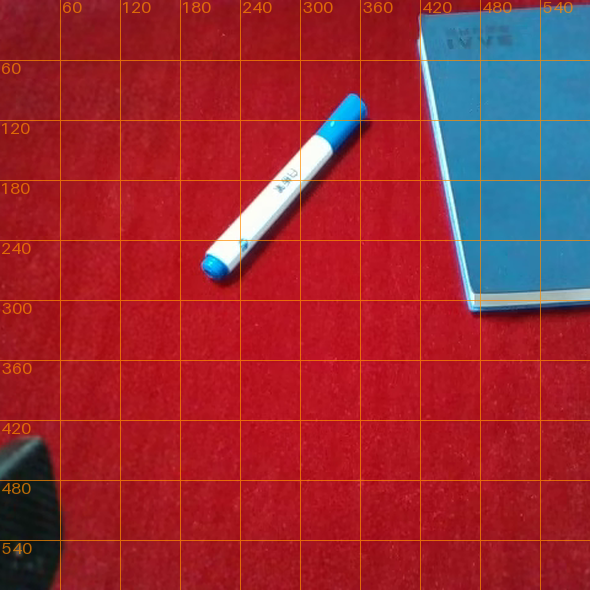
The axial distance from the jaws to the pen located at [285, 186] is 30cm.
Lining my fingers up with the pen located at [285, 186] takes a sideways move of 3cm to the left.
